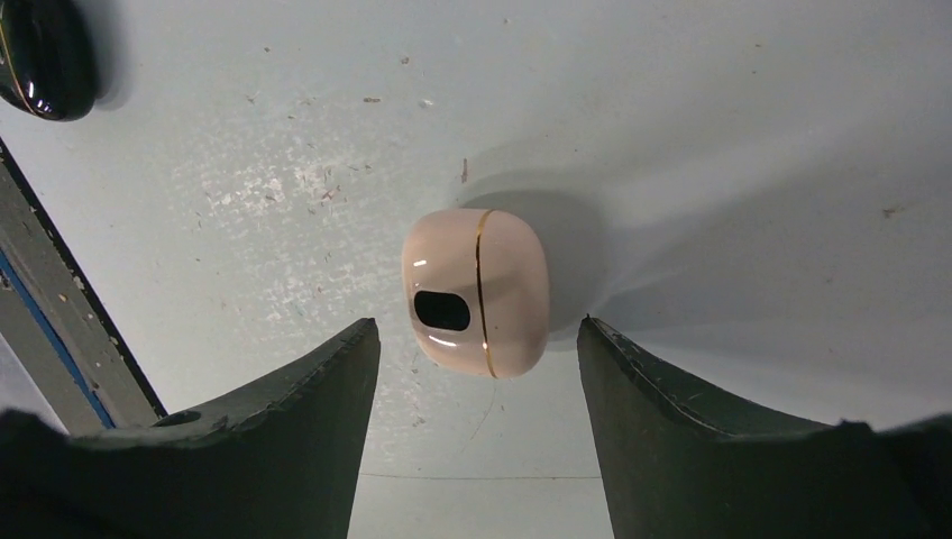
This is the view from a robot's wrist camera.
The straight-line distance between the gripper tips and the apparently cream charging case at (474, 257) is 0.028 m.
